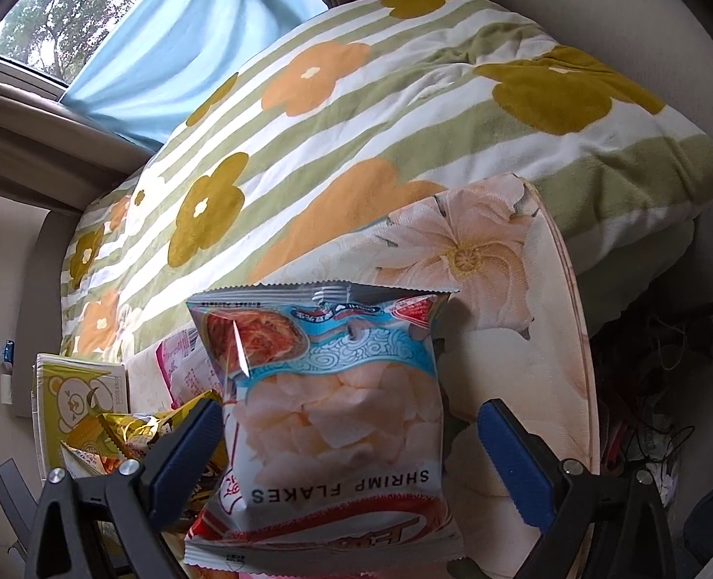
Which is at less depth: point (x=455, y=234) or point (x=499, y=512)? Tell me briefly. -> Point (x=499, y=512) is closer.
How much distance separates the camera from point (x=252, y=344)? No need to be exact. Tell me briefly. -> 9 cm or so.
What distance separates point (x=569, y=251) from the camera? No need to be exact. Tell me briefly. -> The camera is 25 cm from point (x=569, y=251).
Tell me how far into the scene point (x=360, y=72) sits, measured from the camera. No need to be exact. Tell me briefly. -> Roughly 49 cm from the viewpoint.
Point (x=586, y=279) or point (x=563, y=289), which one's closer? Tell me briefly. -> The nearer one is point (x=563, y=289).
